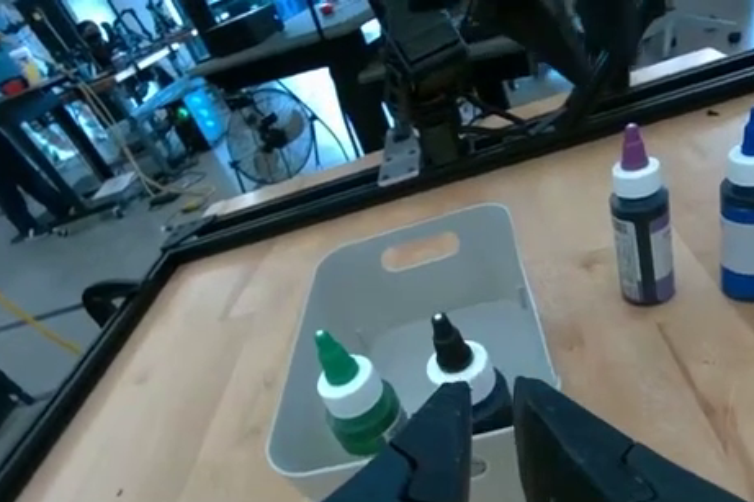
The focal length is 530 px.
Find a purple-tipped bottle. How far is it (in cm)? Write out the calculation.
Position in the image: (641, 231)
Opposite edges: (633, 124), (648, 305)
Span in pixels = sqrt((648 - 633)^2 + (305 - 124)^2) = 182 px
Real span ≈ 11.7 cm
Distance from the camera = focal length * real span / span in pixels = 530 * 11.7 / 182 = 34.1 cm
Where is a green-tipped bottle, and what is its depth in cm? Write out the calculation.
Position in the image: (362, 403)
Opposite edges: (327, 408), (373, 369)
Span in pixels = sqrt((373 - 327)^2 + (408 - 369)^2) = 60 px
Real span ≈ 2.6 cm
Distance from the camera = focal length * real span / span in pixels = 530 * 2.6 / 60 = 23.0 cm
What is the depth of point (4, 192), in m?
3.650
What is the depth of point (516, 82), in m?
0.855
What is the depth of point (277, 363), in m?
0.433
